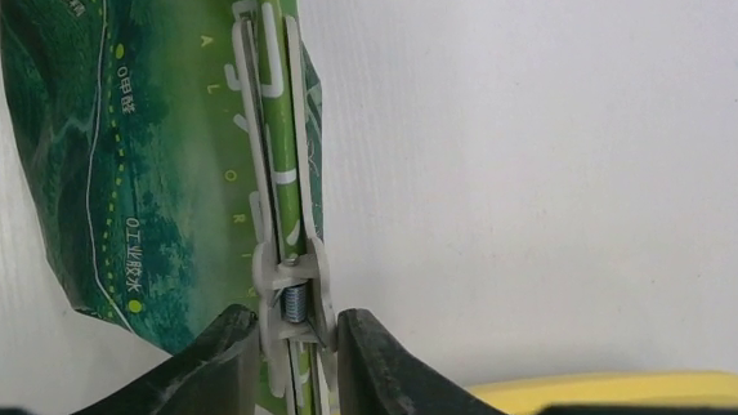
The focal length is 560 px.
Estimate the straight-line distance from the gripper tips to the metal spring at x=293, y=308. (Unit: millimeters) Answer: 6 mm
